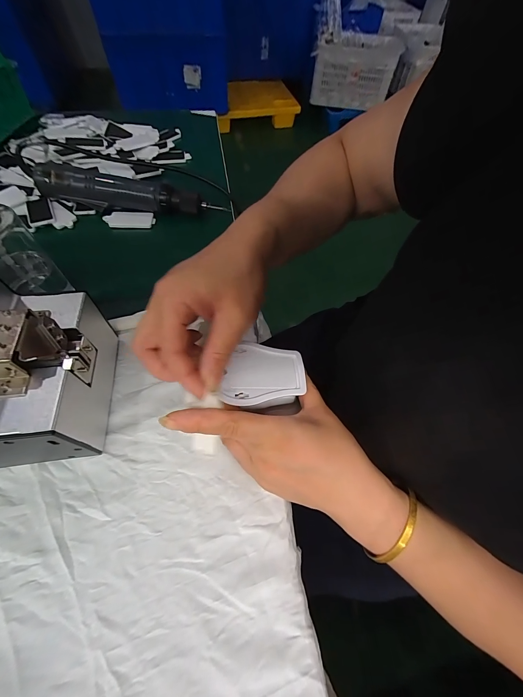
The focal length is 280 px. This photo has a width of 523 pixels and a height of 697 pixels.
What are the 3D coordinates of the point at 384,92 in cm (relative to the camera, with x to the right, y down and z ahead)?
(80.1, -167.0, 182.9)

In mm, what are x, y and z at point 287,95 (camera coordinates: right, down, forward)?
(181, -1759, 1950)

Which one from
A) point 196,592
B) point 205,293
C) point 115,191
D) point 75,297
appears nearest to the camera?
point 205,293

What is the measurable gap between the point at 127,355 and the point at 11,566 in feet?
0.620

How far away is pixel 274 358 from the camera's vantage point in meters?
0.261

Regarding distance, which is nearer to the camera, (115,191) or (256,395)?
(256,395)

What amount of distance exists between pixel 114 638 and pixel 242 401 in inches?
7.25

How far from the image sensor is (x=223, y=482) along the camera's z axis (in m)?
0.248

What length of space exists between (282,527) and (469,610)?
0.148 meters

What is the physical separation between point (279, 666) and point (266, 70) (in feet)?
9.910

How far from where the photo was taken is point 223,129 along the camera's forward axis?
1.799 meters

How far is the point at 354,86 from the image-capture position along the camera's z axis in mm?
1811

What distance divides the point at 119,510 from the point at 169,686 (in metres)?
0.116

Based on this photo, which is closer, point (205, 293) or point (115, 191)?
point (205, 293)

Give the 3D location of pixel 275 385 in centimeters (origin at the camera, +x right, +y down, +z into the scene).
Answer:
(1.3, 3.2, 24.8)

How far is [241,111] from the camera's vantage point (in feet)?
5.936

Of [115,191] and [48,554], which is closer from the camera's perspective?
[48,554]

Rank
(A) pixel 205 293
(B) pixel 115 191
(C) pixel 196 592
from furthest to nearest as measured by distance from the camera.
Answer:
(B) pixel 115 191, (C) pixel 196 592, (A) pixel 205 293

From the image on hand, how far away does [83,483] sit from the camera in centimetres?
24.3

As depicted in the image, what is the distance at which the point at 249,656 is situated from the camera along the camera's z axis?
0.634ft

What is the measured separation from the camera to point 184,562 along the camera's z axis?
0.218 meters

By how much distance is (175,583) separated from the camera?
0.694 ft

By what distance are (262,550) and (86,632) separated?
132mm
